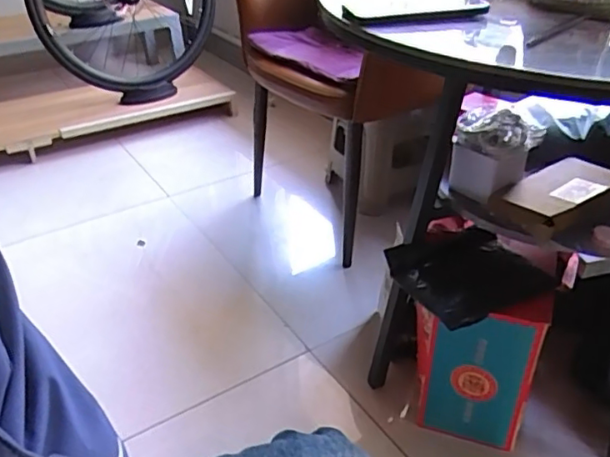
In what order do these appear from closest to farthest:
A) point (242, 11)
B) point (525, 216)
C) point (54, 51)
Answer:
1. point (525, 216)
2. point (242, 11)
3. point (54, 51)

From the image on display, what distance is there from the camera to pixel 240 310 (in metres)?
1.30

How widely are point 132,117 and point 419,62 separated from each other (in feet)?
5.32

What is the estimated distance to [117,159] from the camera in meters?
1.91

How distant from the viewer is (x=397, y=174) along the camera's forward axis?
1.60 meters

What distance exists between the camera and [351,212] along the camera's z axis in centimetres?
162.1

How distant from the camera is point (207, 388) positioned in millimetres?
1124

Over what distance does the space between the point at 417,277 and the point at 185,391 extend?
0.52 m

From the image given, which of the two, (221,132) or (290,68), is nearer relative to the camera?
(290,68)

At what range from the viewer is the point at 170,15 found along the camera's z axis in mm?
2189

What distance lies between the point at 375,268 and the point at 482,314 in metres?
0.56

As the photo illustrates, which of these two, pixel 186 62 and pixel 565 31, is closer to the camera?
pixel 565 31

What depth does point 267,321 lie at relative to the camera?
1281 millimetres

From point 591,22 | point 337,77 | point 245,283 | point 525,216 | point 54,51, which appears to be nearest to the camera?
point 591,22

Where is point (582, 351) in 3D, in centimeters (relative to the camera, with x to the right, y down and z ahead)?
(51.2, 22.7, 106.4)

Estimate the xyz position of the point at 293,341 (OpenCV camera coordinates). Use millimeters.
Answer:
(-24, 239, 1225)

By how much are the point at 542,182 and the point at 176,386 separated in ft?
2.51

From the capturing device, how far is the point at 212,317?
51.04 inches

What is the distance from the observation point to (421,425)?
102.1 cm

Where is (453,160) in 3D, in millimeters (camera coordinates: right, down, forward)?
(231, -106, 897)

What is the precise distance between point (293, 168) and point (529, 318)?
1282 millimetres

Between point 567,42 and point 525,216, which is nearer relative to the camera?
point 567,42

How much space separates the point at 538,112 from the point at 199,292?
83.6 centimetres
